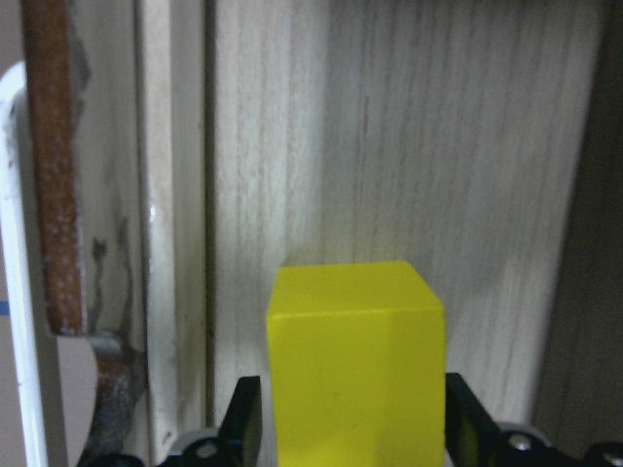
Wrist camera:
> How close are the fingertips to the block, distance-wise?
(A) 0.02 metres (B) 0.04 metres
(B)
